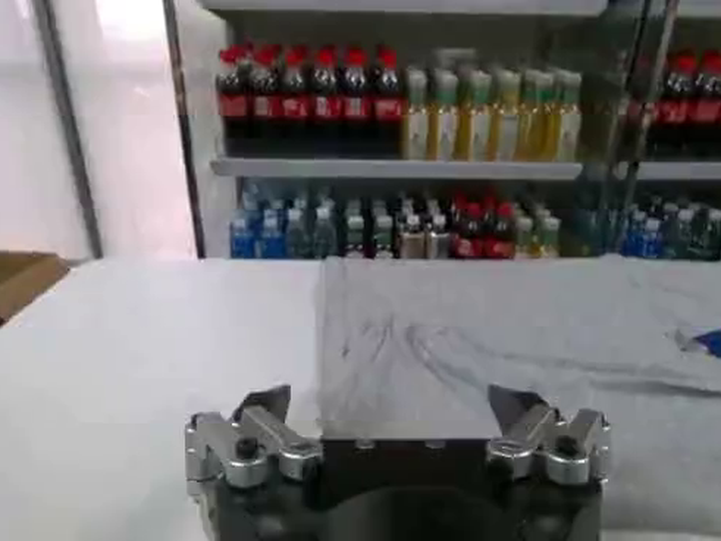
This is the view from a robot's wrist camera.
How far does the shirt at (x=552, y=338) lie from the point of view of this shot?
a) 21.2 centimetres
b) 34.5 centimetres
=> b
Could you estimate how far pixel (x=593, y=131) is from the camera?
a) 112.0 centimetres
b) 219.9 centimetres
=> a
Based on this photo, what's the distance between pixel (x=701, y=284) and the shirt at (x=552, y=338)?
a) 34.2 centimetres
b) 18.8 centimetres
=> b
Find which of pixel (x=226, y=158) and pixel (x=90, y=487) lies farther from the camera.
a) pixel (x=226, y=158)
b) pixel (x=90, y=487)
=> a
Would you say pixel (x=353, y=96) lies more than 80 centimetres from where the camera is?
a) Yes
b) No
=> a
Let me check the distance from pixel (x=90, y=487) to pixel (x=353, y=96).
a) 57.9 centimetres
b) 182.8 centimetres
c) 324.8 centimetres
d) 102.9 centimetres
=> d
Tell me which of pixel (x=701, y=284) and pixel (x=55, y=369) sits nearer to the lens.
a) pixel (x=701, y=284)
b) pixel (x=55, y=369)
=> b
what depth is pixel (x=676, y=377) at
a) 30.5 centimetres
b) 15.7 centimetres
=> a
